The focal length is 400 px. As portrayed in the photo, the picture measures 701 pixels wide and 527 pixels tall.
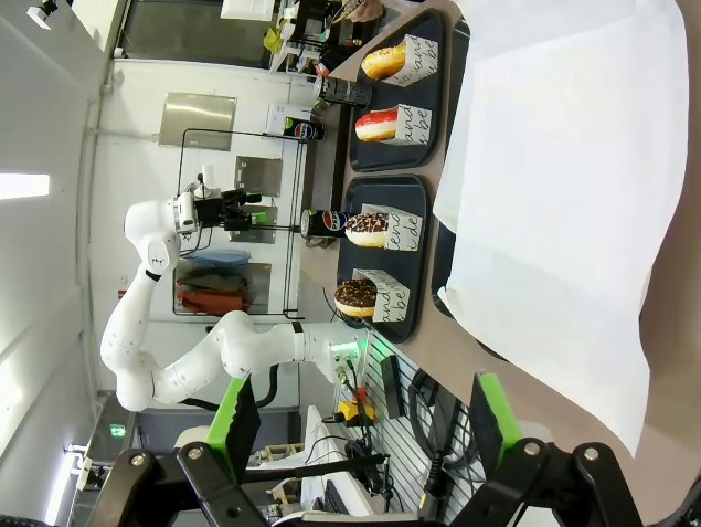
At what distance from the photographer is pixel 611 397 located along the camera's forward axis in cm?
25.4

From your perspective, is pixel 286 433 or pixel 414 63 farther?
pixel 286 433

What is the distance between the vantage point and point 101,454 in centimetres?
296.1

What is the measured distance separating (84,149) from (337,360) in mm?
3674

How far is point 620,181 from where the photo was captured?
267 millimetres

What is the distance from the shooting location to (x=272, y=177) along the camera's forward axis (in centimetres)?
402.4

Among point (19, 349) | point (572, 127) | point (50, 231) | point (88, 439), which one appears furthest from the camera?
point (88, 439)

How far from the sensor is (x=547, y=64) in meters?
0.337

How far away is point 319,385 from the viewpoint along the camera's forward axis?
3502 millimetres

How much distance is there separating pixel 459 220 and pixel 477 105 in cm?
14.3

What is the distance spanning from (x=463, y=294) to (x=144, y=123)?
4103mm

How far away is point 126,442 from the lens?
3.227 m

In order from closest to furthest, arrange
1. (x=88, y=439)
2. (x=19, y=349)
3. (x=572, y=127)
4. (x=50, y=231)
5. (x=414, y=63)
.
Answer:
(x=572, y=127)
(x=414, y=63)
(x=19, y=349)
(x=50, y=231)
(x=88, y=439)

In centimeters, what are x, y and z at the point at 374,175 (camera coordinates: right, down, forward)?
(4.6, -16.7, 74.4)

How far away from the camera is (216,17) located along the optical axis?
3.581m

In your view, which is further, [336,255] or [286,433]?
[286,433]

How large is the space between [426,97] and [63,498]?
3782 millimetres

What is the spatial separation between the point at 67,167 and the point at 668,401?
4109mm

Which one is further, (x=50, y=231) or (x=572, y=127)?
(x=50, y=231)

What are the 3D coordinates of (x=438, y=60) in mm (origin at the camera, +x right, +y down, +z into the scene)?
(129, -299, 527)

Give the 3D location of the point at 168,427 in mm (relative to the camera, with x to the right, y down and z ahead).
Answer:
(-1965, 1751, 3752)

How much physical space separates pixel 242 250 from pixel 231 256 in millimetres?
135

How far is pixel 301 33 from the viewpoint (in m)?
2.697
